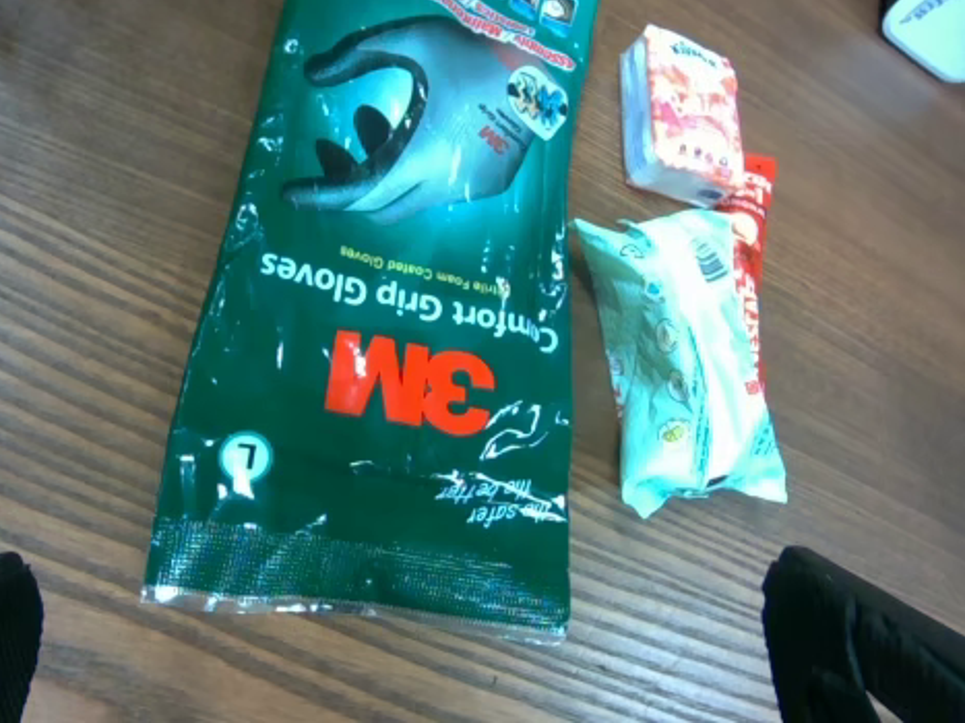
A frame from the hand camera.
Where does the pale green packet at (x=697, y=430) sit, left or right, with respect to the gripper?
right
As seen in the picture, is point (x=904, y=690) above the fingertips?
no
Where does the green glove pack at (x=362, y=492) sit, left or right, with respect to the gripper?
left
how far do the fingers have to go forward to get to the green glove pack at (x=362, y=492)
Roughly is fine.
10 cm
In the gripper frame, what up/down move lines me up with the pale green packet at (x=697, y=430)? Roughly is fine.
down: 6 cm
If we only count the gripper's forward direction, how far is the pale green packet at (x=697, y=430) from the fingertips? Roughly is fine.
14 cm
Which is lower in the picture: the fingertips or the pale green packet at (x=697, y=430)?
the fingertips
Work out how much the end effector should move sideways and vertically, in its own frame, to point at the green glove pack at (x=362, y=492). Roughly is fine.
left: 2 cm / down: 6 cm
